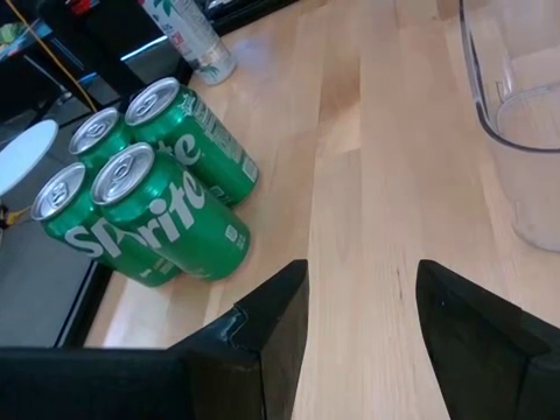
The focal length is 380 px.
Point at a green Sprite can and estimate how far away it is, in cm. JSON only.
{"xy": [64, 209], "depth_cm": 28.1}
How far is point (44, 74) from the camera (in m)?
3.738
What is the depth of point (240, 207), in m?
0.375
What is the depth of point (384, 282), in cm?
26.5
